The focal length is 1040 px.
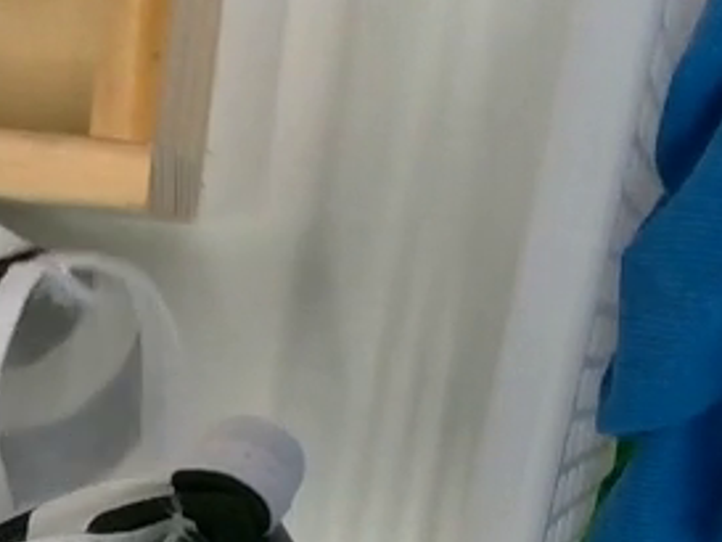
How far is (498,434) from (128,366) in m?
0.114

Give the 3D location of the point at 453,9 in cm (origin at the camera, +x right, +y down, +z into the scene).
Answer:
(2.4, -7.0, 29.4)

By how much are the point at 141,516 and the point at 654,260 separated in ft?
0.352

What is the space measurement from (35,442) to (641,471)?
0.147 meters

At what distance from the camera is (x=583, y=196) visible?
0.615ft

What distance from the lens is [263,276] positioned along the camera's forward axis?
0.297m

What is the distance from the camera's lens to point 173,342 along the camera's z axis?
0.887ft

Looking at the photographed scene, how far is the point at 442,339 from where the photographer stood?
0.957ft

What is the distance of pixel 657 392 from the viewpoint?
196 mm

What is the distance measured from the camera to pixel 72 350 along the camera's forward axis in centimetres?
26.0

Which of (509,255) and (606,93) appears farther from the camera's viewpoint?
(509,255)

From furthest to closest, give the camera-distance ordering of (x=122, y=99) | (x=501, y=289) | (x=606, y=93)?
(x=501, y=289), (x=122, y=99), (x=606, y=93)

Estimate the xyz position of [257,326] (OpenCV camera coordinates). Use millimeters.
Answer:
(-30, 16, 297)

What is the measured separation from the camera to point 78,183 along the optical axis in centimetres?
25.0

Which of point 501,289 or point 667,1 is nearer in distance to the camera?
point 667,1

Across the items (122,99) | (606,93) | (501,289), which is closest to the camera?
(606,93)

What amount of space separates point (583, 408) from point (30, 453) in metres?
0.139

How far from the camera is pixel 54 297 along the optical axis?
0.254m

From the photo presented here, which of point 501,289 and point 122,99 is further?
point 501,289

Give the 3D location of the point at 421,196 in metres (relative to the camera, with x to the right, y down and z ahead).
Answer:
(0.016, -0.020, 0.293)

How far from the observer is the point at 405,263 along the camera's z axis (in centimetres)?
29.3

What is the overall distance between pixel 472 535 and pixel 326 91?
0.491ft

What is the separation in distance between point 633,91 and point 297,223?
127 mm
